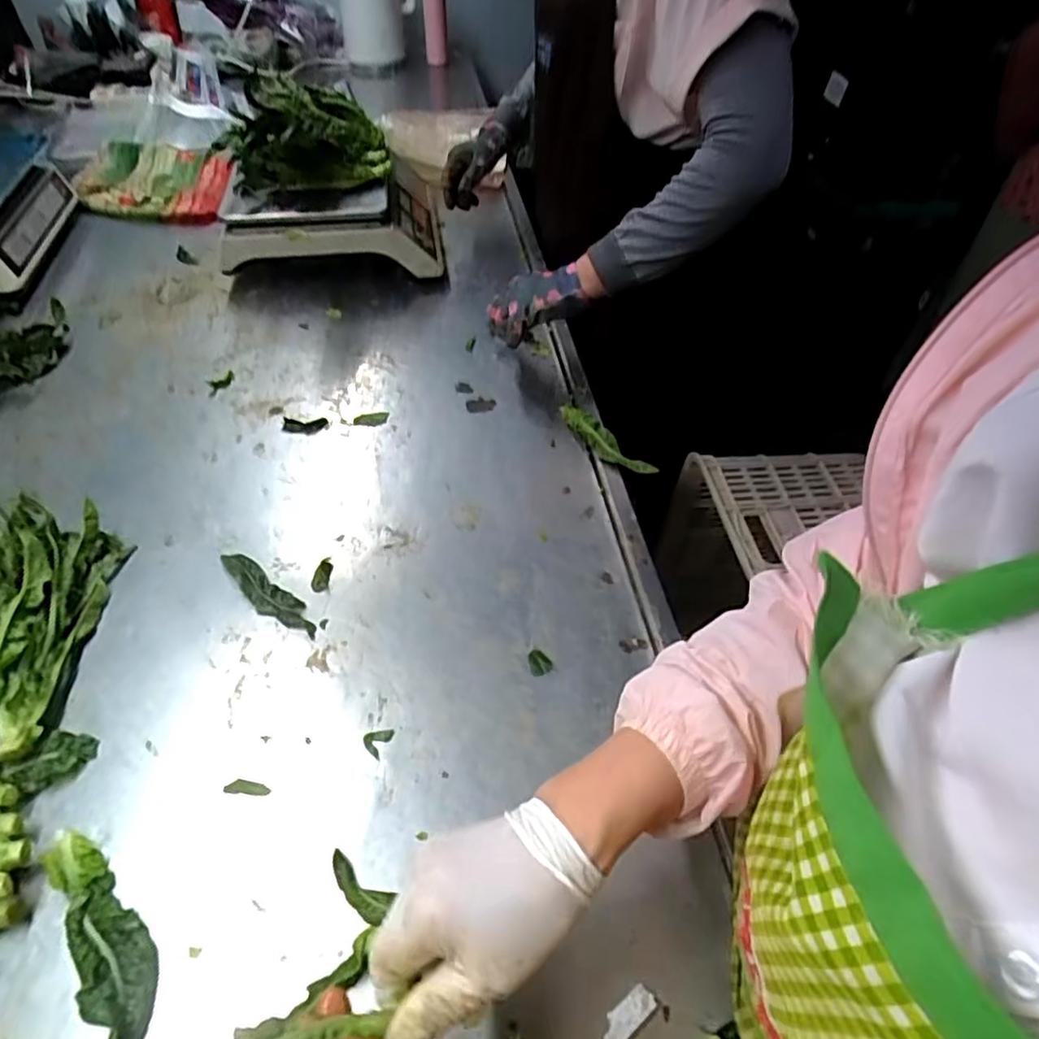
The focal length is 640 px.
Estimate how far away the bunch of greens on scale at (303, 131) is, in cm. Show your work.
Endpoints: (213, 143), (386, 143)
Real size ≈ 25.2 cm
Size in pixels = 386 − 213 = 173 px
Depth = focal length × real size / size in pixels = 640 × 25.2 / 173 = 93.2 cm
